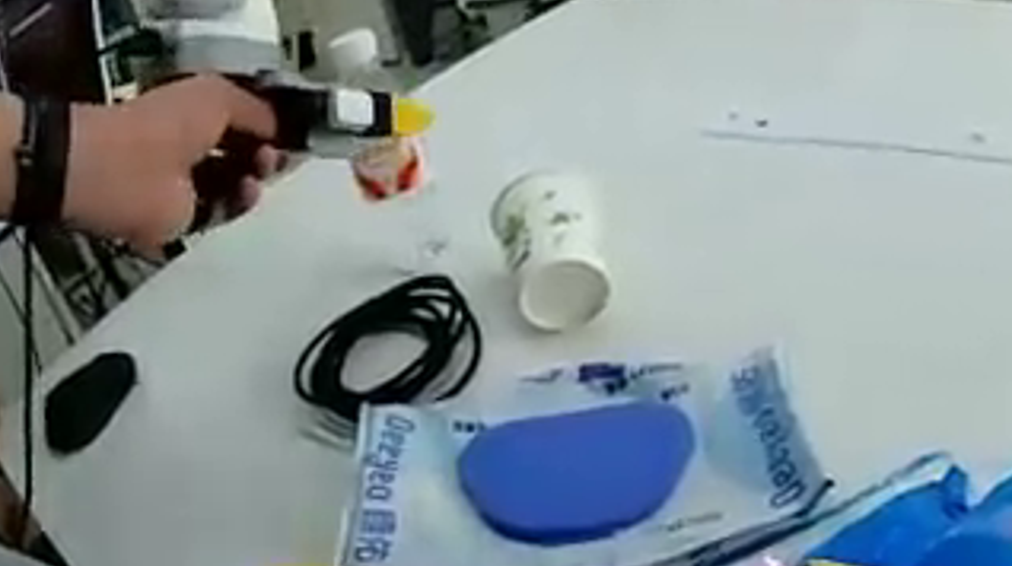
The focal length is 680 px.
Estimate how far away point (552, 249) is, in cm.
36.7
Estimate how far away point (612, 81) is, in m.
0.743
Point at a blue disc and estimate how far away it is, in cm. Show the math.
Position in the image: (555, 478)
Edge pixels: (465, 494), (688, 458)
Size in pixels = √((688 - 465)² + (494 - 458)²) = 226 px
Physical size ≈ 10.1 cm
Distance = focal length · physical size / size in pixels = 680 · 10.1 / 226 = 30.4 cm
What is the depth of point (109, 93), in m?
0.587
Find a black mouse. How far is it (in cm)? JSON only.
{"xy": [81, 405], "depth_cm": 40.8}
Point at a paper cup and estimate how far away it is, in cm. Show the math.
Position in the image: (545, 214)
Edge pixels: (538, 172), (562, 329)
Size in pixels = √((562 - 538)² + (329 - 172)²) = 159 px
Physical size ≈ 9.7 cm
Distance = focal length · physical size / size in pixels = 680 · 9.7 / 159 = 41.5 cm
